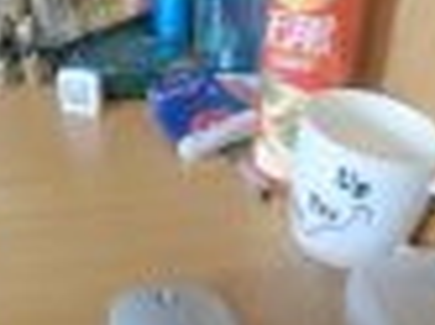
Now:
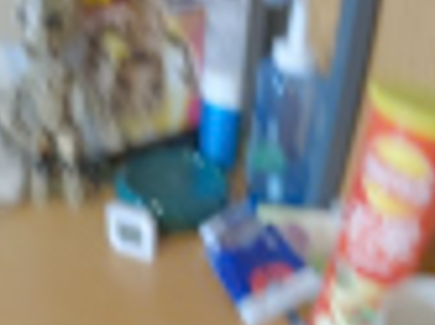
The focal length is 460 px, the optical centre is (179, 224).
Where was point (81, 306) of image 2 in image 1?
[26, 154]
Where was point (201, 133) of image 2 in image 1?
[154, 16]
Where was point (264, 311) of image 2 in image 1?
[202, 145]
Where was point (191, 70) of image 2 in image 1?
out of view
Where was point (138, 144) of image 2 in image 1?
[96, 30]
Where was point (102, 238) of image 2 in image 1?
[54, 103]
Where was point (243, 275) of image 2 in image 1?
[183, 117]
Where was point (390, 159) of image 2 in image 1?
out of view
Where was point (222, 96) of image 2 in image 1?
out of view
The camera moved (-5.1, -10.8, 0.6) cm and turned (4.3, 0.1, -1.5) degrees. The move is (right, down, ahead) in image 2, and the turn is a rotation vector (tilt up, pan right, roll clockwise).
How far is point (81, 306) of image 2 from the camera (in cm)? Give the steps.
Same point in image 1: (26, 154)
Lens distortion: too large to triangulate
Depth by eye ≈ 38.9 cm
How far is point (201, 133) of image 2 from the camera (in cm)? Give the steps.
Same point in image 1: (154, 16)
Lens distortion: too large to triangulate
Depth by eye ≈ 54.0 cm
